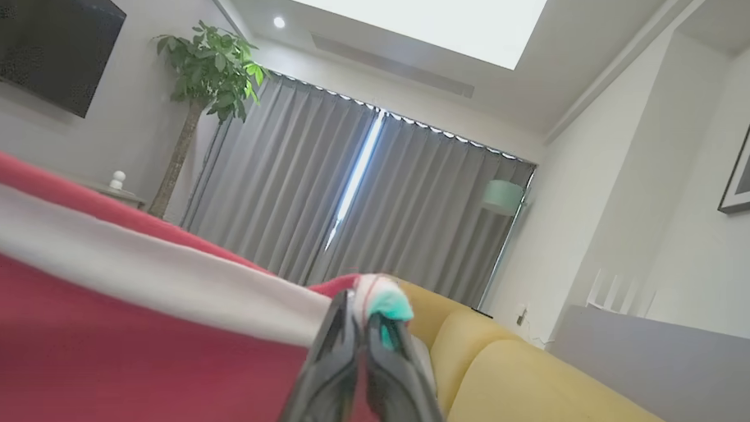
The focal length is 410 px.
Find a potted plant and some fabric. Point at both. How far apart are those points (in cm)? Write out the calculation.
Potted plant: pixel (214, 68), depth: about 306.1 cm
Fabric: pixel (283, 156), depth: about 388.9 cm
Gap in the image plane: about 58.2 cm
Depth gap = 388.9 - 306.1 = 82.8 cm
Total distance = sqrt(gap in the image plane^2 + depth gap^2) = sqrt(58.2^2 + 82.8^2) = 101.2 cm
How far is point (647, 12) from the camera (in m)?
1.99
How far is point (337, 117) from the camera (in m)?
3.84
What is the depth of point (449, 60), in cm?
312.0
